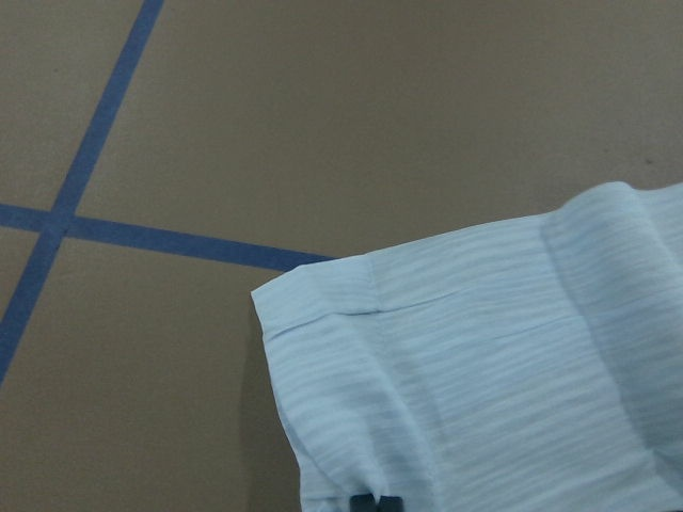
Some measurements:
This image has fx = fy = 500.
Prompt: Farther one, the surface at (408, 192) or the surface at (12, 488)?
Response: the surface at (408, 192)

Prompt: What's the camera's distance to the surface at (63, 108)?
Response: 22.3 centimeters

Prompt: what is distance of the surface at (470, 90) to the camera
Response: 24.0 centimeters

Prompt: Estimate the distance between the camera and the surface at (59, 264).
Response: 19.4 centimeters

